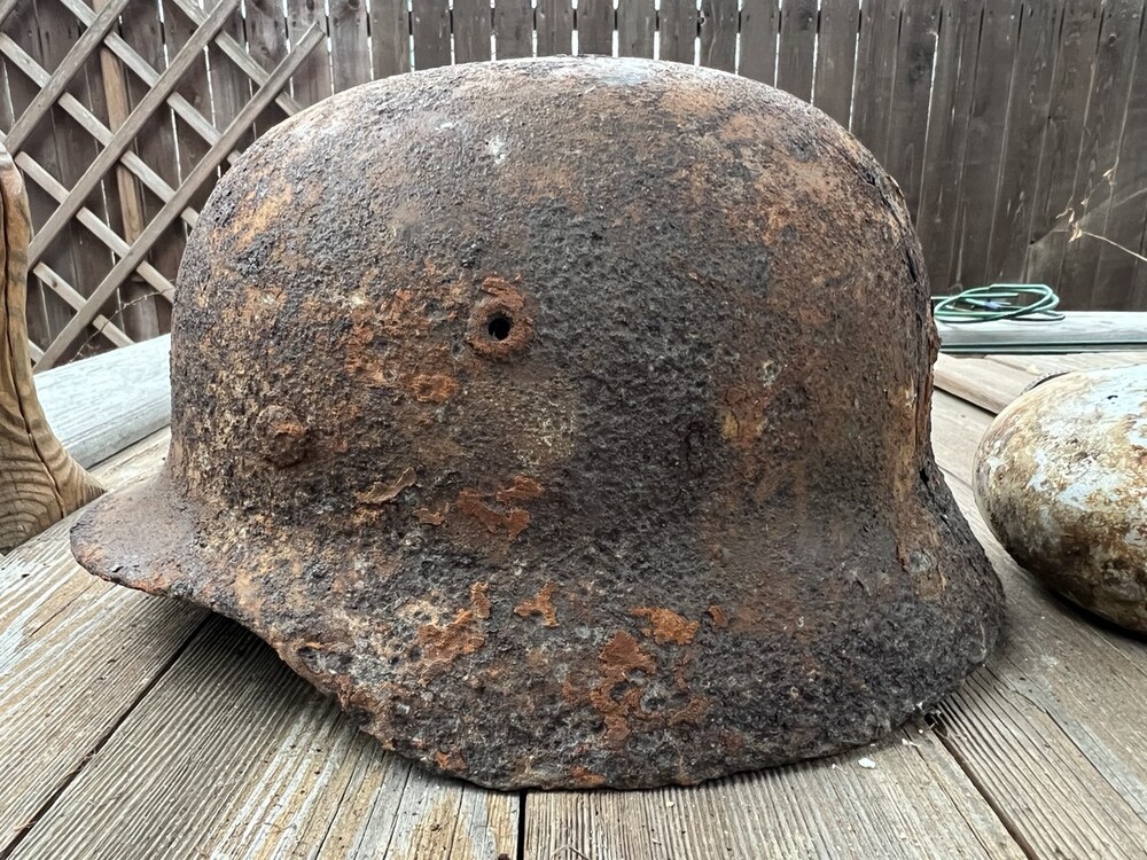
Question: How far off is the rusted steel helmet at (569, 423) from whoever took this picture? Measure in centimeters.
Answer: Around 37.9 cm.

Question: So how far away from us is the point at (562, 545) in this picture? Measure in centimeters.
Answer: Around 38.8 cm.

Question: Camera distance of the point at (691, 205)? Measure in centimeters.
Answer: Around 38.3 cm.

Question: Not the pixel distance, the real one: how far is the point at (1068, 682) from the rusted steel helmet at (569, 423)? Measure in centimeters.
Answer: Around 19.5 cm.

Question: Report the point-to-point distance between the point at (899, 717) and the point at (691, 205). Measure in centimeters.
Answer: Around 16.7 cm.

